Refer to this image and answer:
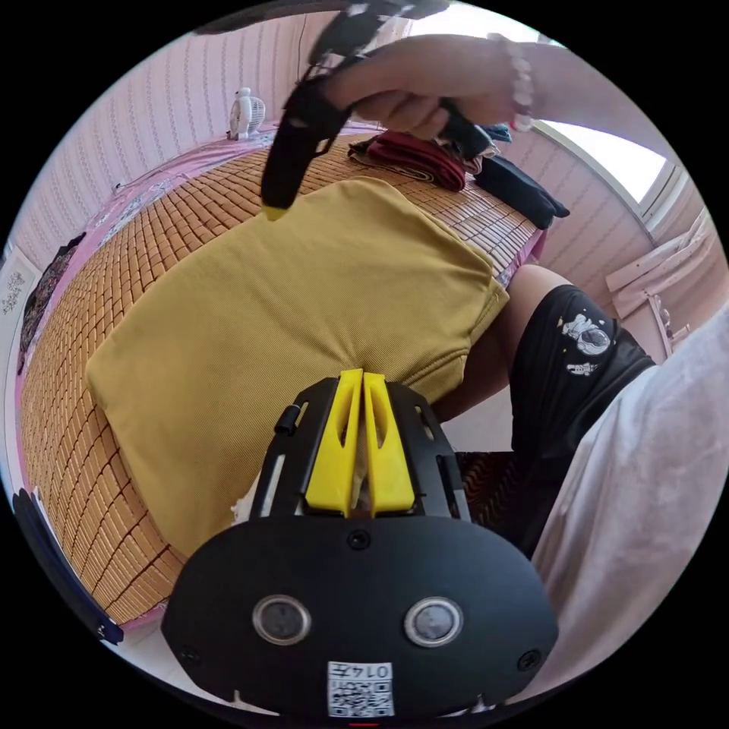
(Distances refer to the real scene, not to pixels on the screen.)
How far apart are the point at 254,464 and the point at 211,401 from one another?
0.06 meters

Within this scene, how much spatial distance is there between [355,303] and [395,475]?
0.16 m

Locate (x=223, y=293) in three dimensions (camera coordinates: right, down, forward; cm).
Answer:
(-13.9, -7.6, 17.3)

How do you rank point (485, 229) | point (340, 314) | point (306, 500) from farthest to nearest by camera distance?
1. point (485, 229)
2. point (340, 314)
3. point (306, 500)

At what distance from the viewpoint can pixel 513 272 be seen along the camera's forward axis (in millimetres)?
327

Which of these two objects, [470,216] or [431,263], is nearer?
[431,263]

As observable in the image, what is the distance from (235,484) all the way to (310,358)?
0.387ft

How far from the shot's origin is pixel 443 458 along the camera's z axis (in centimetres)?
7.4

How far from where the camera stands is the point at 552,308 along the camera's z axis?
0.741 ft

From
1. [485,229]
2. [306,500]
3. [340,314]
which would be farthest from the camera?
[485,229]

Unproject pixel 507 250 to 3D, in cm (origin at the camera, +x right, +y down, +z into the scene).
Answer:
(27.2, -23.1, 31.8)

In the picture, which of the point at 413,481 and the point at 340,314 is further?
the point at 340,314

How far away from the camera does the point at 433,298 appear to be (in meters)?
0.21

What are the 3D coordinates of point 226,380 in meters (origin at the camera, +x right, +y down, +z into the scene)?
(-0.115, 0.007, 0.154)

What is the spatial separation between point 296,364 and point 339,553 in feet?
0.47

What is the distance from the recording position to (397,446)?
0.260ft

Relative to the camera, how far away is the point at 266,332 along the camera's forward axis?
0.17 m

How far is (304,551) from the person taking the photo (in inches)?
1.63

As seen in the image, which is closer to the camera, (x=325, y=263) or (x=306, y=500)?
(x=306, y=500)

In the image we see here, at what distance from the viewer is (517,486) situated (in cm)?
21.2

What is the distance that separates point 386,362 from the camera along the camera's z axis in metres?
0.18

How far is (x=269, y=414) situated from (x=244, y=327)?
8.1 cm

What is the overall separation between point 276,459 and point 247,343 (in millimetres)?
130
